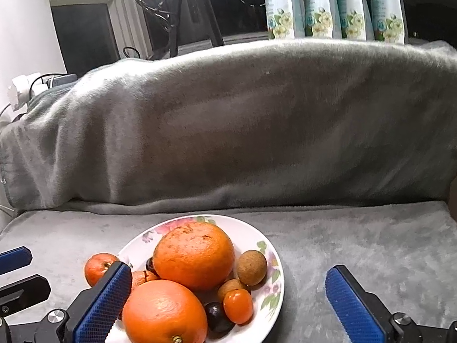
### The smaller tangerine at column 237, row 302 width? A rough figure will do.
It measures about 23 millimetres.

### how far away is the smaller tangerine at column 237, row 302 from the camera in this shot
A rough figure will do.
I'd estimate 178 millimetres.

